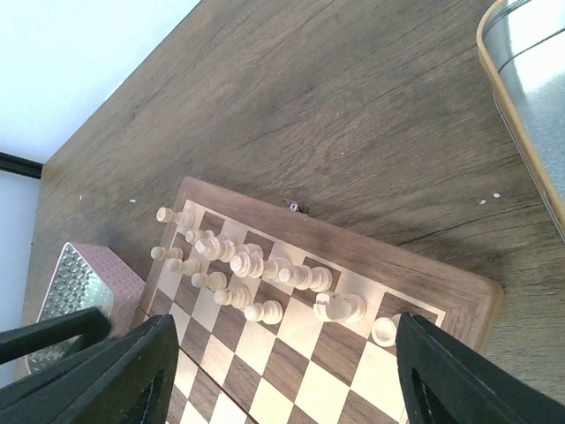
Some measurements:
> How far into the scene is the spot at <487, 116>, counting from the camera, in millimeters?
208 mm
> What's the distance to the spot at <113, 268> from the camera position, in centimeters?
40.8 cm
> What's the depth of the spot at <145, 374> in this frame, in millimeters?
75 mm
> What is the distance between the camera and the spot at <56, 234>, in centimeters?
61.6 cm
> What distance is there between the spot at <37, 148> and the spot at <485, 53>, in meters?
0.873 m
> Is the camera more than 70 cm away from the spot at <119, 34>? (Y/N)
N
